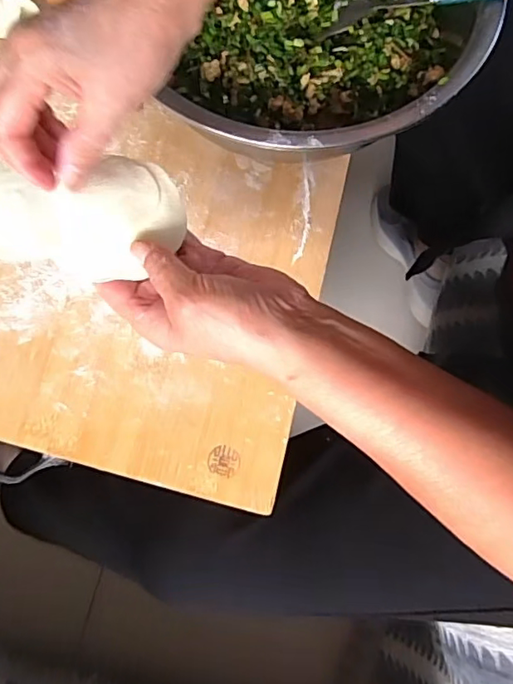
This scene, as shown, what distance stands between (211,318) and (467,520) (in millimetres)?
164

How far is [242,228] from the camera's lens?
0.41m

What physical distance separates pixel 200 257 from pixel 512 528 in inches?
8.47

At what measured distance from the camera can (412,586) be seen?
40.9cm

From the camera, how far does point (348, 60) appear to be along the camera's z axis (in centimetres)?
36.9

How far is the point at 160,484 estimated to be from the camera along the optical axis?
1.257 ft

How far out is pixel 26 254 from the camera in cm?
40.3

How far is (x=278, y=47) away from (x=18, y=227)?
0.24m

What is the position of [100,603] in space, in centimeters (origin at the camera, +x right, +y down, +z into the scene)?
(-21.1, 33.7, 77.6)

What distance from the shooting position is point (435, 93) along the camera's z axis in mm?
327

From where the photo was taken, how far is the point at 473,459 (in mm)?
281

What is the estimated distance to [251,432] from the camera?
392 mm

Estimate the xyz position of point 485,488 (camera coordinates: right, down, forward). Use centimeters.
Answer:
(11.2, 6.7, 28.2)

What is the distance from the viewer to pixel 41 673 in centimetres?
65.1

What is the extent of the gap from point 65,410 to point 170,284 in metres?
0.16

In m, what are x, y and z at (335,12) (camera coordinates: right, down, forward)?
(0.057, -0.243, 0.361)

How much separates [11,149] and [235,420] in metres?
0.23

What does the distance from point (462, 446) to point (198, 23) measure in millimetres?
247
